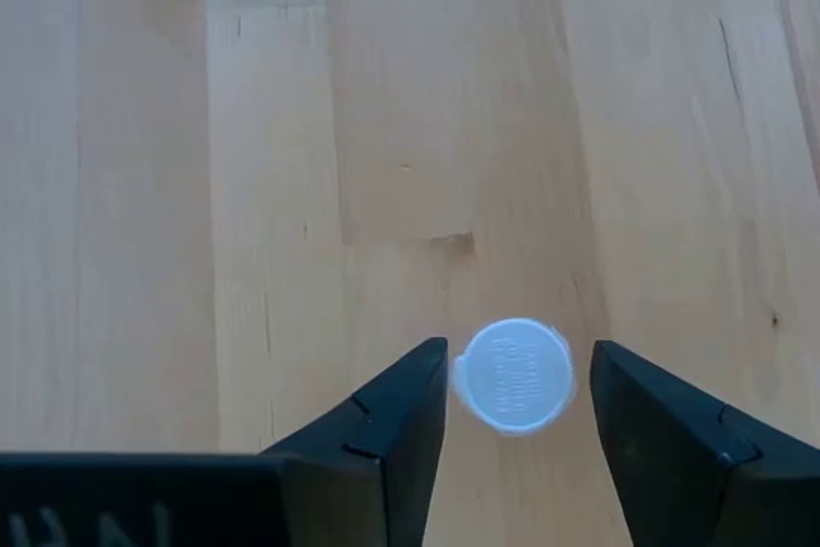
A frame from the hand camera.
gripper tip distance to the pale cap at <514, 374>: 0.012 metres.
